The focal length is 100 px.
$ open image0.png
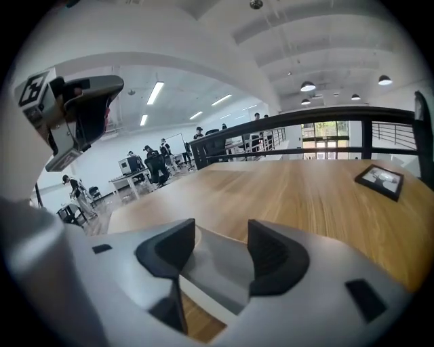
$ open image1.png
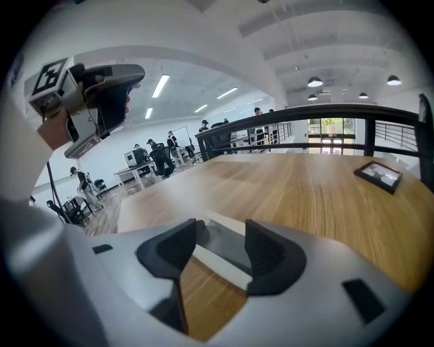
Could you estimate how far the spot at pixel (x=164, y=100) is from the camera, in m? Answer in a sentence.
It's roughly 4.29 meters from the lens.
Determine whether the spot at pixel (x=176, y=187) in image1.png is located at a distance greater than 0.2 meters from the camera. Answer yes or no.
Yes.
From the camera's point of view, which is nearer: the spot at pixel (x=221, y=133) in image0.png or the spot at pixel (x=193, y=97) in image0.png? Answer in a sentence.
That's the spot at pixel (x=221, y=133) in image0.png.
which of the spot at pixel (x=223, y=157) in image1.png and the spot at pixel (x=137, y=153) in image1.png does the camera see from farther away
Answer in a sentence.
The spot at pixel (x=137, y=153) in image1.png is the farther one.
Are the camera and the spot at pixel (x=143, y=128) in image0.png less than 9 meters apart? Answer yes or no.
Yes.
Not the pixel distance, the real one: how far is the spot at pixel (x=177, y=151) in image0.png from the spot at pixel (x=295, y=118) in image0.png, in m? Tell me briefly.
Straight line: 4.77 meters.
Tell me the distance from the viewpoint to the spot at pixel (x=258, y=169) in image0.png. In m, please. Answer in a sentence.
Its depth is about 0.49 meters.
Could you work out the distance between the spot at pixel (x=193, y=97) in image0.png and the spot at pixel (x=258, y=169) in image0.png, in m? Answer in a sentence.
It's about 5.76 meters.
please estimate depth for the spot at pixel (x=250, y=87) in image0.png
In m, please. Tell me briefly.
Depth: 2.20 meters.
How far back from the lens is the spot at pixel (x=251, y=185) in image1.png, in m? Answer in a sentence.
It's about 0.31 meters away.
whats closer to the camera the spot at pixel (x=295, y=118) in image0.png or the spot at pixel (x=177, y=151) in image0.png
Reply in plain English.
The spot at pixel (x=295, y=118) in image0.png, by the look of it.
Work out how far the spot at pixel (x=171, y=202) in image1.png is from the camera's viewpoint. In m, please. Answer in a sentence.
The camera is 0.32 meters from the spot at pixel (x=171, y=202) in image1.png.
